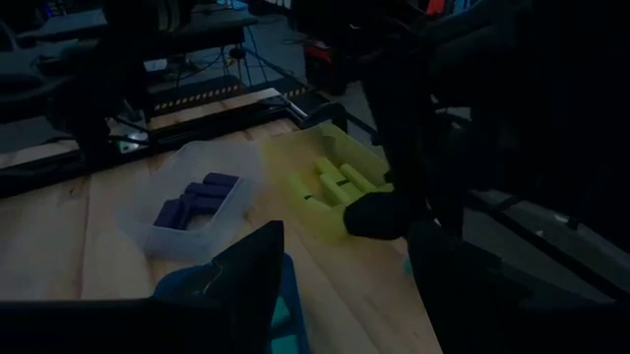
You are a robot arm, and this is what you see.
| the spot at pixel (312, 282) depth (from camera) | 363 mm |
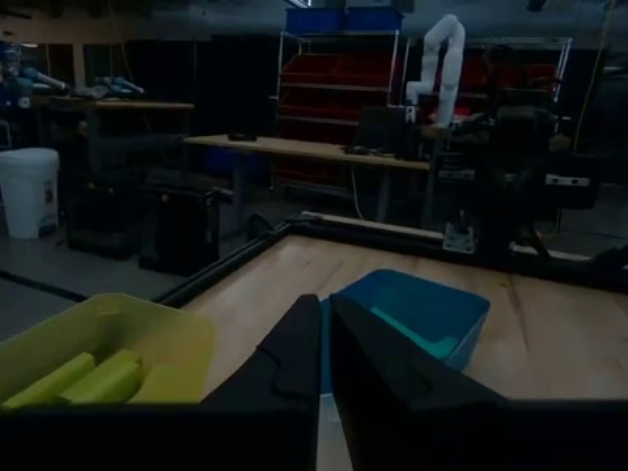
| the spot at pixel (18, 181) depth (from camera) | 2880 mm |
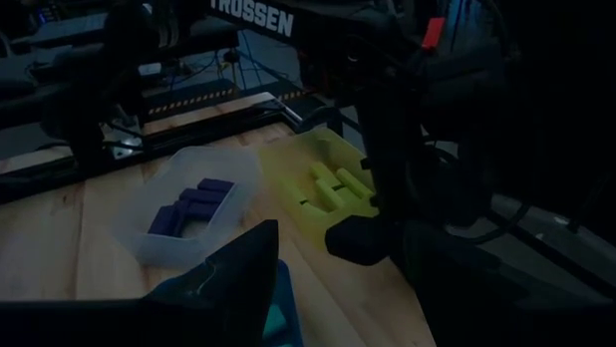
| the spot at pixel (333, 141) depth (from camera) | 513 mm |
